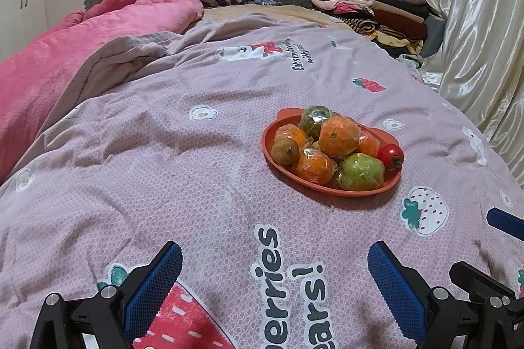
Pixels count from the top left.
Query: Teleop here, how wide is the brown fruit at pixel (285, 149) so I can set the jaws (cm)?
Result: Approx. 2.5 centimeters.
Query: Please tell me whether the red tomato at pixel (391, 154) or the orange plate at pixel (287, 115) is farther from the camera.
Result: The orange plate.
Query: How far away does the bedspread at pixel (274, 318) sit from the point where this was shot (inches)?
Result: Approx. 5.5 inches.
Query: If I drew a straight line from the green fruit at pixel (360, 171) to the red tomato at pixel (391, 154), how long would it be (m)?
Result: Approx. 0.046 meters.
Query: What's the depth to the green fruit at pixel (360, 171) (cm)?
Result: Approx. 19.8 centimeters.
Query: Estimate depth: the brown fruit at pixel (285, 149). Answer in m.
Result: Approx. 0.207 meters.
